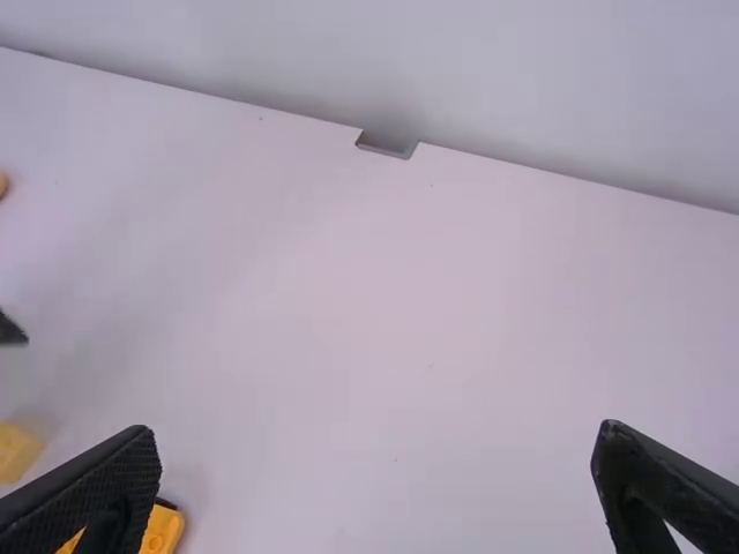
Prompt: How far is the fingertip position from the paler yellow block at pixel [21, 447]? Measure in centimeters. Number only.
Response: 34.4

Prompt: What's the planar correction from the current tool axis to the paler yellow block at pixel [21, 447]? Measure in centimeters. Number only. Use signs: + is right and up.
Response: -25.0, -17.1

